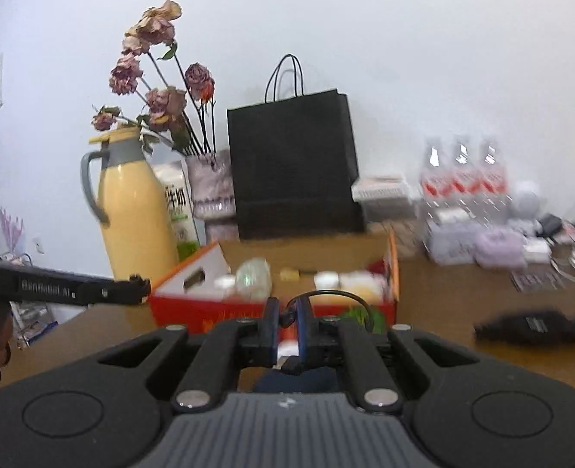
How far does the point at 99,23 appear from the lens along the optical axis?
77.6cm

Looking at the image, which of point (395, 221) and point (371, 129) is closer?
point (395, 221)

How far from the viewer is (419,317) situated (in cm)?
38.5

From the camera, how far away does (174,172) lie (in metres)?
0.677

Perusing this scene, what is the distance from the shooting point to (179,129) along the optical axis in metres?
0.618

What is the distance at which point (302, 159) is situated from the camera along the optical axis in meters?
0.589

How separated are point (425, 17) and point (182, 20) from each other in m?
0.602

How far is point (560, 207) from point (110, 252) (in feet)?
2.983

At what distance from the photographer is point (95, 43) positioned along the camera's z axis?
80.6cm

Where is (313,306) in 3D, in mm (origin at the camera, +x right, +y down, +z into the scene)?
(27, 76, 330)

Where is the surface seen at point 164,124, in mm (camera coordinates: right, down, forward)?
(-242, -216, 576)

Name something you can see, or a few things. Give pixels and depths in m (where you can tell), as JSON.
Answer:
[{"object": "black pouch", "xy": [535, 326], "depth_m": 0.257}, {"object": "thin black cable", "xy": [323, 292]}, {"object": "brown table", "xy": [519, 360]}]

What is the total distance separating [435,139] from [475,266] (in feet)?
0.864

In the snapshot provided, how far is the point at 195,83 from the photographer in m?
0.536

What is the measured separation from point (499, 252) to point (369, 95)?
1.298 ft

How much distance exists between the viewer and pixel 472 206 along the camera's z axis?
544 mm

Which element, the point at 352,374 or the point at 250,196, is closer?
the point at 352,374

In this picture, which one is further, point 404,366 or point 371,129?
point 371,129
